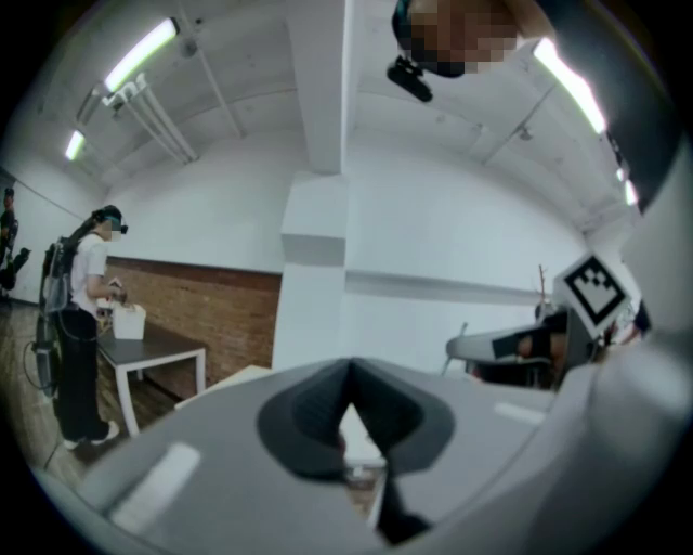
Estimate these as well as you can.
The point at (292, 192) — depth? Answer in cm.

Approx. 100.4 centimeters.

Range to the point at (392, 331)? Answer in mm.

Approx. 1164 millimeters.

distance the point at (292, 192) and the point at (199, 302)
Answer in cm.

Approx. 123.9 centimeters.

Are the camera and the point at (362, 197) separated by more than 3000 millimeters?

No.

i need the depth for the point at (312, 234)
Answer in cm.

Approx. 93.8 centimeters.

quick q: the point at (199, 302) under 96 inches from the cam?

Yes.

